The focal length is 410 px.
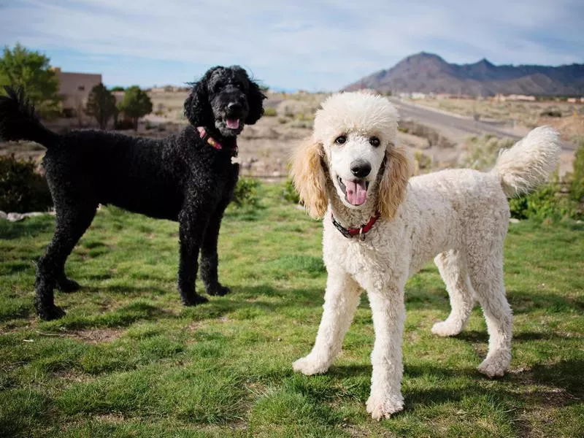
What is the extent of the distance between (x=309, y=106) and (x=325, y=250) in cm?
3452

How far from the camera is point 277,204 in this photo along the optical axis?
9695 millimetres

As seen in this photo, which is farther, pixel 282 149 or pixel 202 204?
pixel 282 149

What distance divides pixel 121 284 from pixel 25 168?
5192 mm

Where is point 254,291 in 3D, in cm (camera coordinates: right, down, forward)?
(-47, 91, 515)

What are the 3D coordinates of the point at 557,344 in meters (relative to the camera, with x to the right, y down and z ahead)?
(2.56, 1.21, 3.94)

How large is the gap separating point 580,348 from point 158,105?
34.2 metres

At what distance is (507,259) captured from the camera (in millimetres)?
6520

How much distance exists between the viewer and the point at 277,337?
4059mm

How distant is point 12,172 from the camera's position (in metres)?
8.30

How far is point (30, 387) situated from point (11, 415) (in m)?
0.38

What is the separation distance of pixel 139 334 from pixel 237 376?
1.23 metres

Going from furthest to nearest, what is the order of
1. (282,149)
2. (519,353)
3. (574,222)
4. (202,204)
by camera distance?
1. (282,149)
2. (574,222)
3. (202,204)
4. (519,353)

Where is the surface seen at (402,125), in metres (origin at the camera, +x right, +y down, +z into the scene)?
(6.38, -5.41, 23.59)

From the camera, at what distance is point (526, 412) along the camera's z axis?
3.01 metres

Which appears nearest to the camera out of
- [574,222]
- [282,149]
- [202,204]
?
[202,204]

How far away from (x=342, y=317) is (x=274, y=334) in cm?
101

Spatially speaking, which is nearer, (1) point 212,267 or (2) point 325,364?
(2) point 325,364

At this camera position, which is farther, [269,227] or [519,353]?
[269,227]

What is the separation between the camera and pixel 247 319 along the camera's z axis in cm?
444

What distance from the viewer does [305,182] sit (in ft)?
9.78

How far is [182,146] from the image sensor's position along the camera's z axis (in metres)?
4.60

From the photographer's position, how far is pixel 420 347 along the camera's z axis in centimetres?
392
